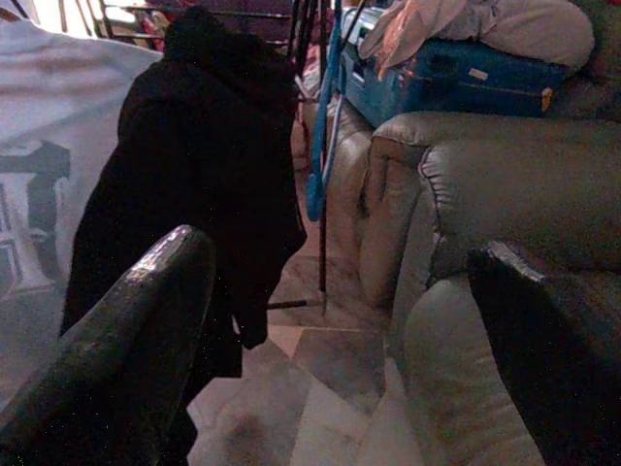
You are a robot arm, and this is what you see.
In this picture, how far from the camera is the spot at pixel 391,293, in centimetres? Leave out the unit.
92.9
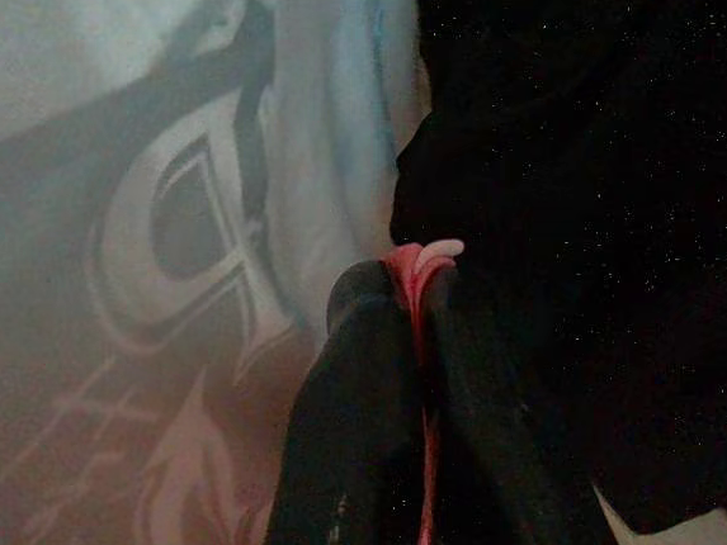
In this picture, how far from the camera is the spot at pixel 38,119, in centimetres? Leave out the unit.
10.7
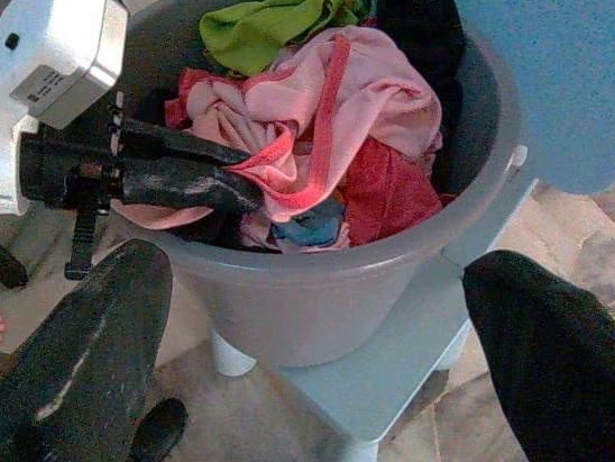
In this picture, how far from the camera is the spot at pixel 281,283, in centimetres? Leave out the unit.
21.0
